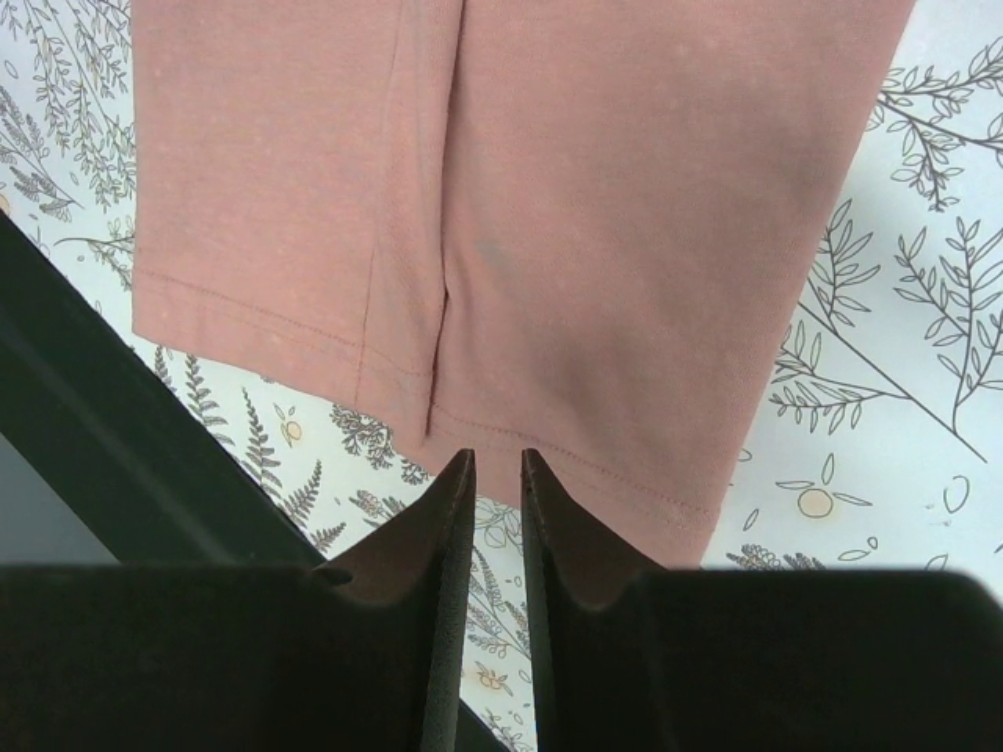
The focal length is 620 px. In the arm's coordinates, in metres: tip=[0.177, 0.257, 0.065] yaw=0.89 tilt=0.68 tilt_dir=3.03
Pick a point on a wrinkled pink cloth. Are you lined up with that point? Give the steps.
Wrinkled pink cloth: pixel (499, 226)
Spot straight below the gripper: (563, 397)
Error right in the picture ≈ -0.022 m
Error up in the picture ≈ 0.052 m
Picture right, in the arm's axes = (cos(yaw), sin(yaw)) = (cos(0.89), sin(0.89)) = (0.629, 0.777)
Picture up, in the arm's axes = (-sin(yaw), cos(yaw)) = (-0.777, 0.629)
Move = error right · picture right + error up · picture up = -0.022 · (0.629, 0.777) + 0.052 · (-0.777, 0.629) = (-0.054, 0.016) m
New position = tip + move = (0.177, 0.257) + (-0.054, 0.016) = (0.123, 0.273) m
Length of the move = √((-0.054)² + 0.016²) = 0.056 m
Lined up (within 0.02 m)? 0.056 ≥ 0.02, so no
